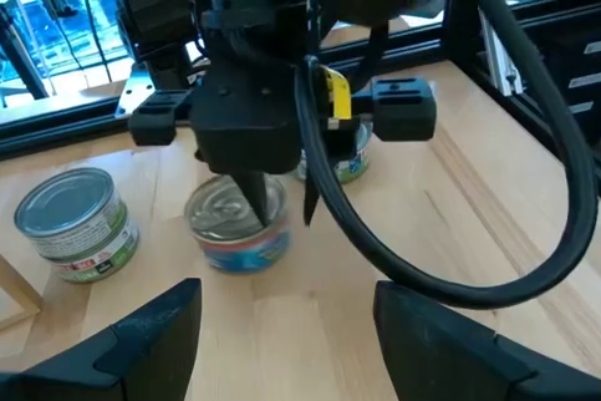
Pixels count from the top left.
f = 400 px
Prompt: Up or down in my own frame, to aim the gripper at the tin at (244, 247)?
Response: Down

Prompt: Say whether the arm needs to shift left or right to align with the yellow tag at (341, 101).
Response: Right

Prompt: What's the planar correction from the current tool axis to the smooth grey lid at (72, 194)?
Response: 16.4 cm to the left and 3.5 cm down

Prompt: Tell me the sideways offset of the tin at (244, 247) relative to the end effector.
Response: 1.7 cm to the left

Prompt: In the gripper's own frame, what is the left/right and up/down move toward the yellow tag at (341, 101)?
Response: 3.1 cm to the right and 4.7 cm up

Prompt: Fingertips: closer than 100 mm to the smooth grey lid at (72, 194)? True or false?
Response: False

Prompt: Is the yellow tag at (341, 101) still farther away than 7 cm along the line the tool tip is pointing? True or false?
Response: True

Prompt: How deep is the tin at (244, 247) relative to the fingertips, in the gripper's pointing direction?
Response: 18.2 cm

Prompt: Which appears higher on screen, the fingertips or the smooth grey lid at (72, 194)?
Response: The smooth grey lid at (72, 194)

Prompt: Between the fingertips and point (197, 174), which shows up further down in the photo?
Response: The fingertips

